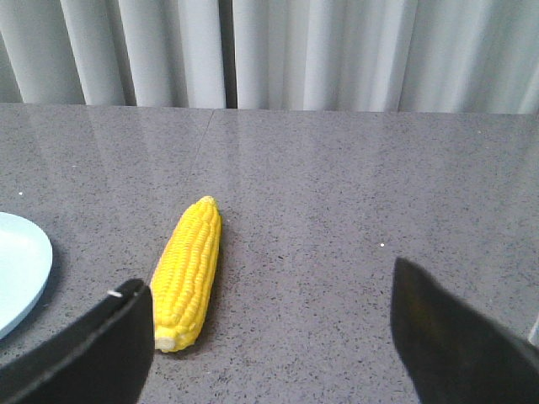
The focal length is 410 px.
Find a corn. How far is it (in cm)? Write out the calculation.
Position in the image: (182, 279)
Opposite edges: (156, 267), (212, 279)
Span in pixels = √((212 − 156)² + (279 − 267)²) = 57 px
Physical span ≈ 4.7 cm
Depth = focal length × physical span ÷ span in pixels = 410 × 4.7 ÷ 57 = 33.8 cm
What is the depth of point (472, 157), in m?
0.57
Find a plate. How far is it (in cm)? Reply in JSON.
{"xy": [25, 244], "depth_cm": 41.2}
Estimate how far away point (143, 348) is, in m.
0.11
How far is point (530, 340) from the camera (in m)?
0.33
